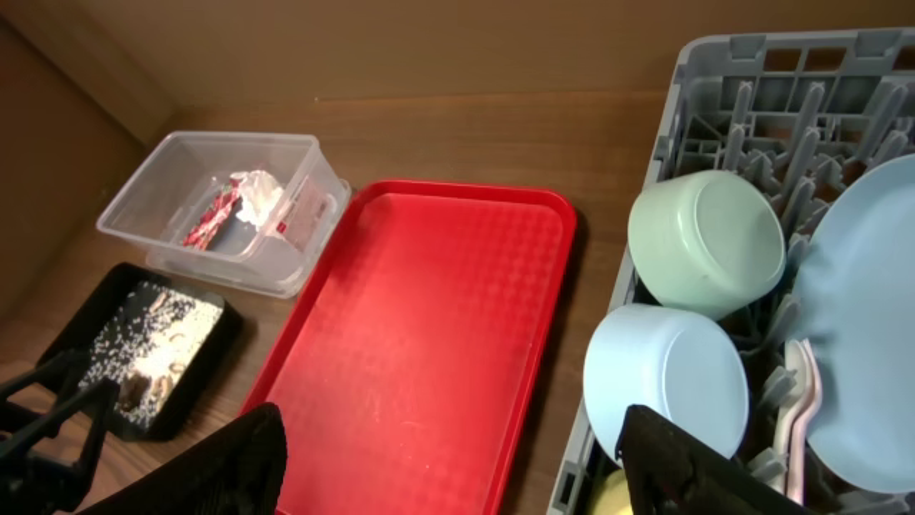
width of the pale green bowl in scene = 0.111 meters
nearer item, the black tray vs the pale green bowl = The pale green bowl
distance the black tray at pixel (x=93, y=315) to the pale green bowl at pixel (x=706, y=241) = 0.777 meters
